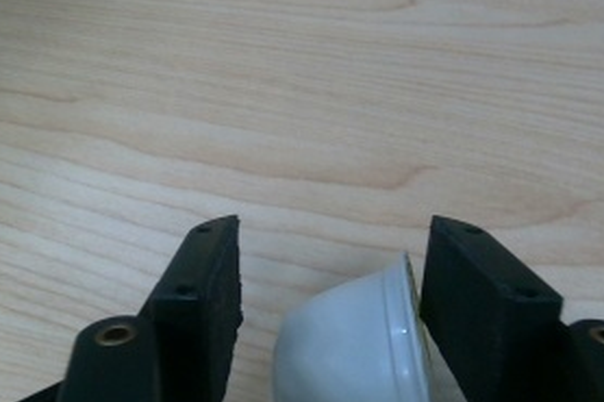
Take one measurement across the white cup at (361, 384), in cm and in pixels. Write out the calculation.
True size ≈ 2.8 cm
Opposite edges: (272, 401), (430, 372)
Size in the image = √((430 - 272)² + (401 - 372)²) = 161 px
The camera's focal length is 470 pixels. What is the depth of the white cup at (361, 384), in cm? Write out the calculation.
Distance from the camera = focal length × true size / size in the image = 470 × 2.8 / 161 = 8.2 cm
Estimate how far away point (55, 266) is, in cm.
14.4
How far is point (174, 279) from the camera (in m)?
0.076
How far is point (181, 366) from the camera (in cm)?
7.4
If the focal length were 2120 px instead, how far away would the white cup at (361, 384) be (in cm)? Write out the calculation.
Distance from the camera = focal length × true size / size in the image = 2120 × 2.8 / 161 = 36.9 cm
